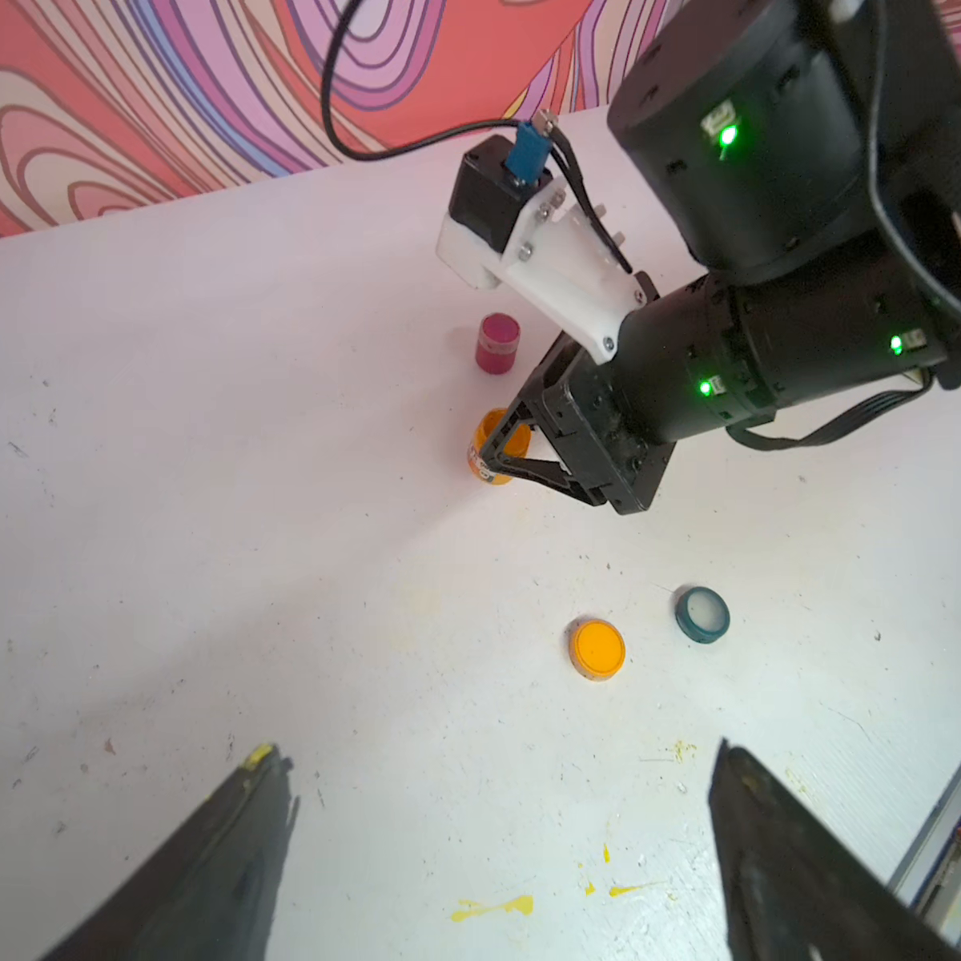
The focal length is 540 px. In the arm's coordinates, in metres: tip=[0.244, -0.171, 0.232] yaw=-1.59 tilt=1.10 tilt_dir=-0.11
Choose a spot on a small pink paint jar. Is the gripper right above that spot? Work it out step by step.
Small pink paint jar: pixel (500, 351)
Where the gripper would land: (420, 849)
Offset right in the picture: about 0.039 m
Offset up in the picture: about 0.312 m
Picture right, in the arm's axes = (cos(yaw), sin(yaw)) = (cos(-1.59), sin(-1.59)) = (-0.019, -1.000)
Picture up, in the arm's axes = (-sin(yaw), cos(yaw)) = (1.000, -0.019)
Move = offset right * picture right + offset up * picture up = 0.039 * (-0.019, -1.000) + 0.312 * (1.000, -0.019) = (0.311, -0.045) m
New position = tip + move = (0.244, -0.171) + (0.311, -0.045) = (0.555, -0.216) m
Distance to move = sqrt(0.311^2 + (-0.045)^2) = 0.314 m
Lined up (within 0.02 m)? 0.314 >= 0.02, so no
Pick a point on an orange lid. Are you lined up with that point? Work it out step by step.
Orange lid: pixel (596, 638)
Where the gripper would land: (420, 849)
Offset right in the picture: about 0.100 m
Offset up in the picture: about 0.102 m
Picture right, in the arm's axes = (cos(yaw), sin(yaw)) = (cos(-1.59), sin(-1.59)) = (-0.019, -1.000)
Picture up, in the arm's axes = (-sin(yaw), cos(yaw)) = (1.000, -0.019)
Move = offset right * picture right + offset up * picture up = 0.100 * (-0.019, -1.000) + 0.102 * (1.000, -0.019) = (0.100, -0.102) m
New position = tip + move = (0.244, -0.171) + (0.100, -0.102) = (0.344, -0.273) m
Distance to move = sqrt(0.100^2 + (-0.102)^2) = 0.143 m
Lined up (within 0.02 m)? 0.143 >= 0.02, so no
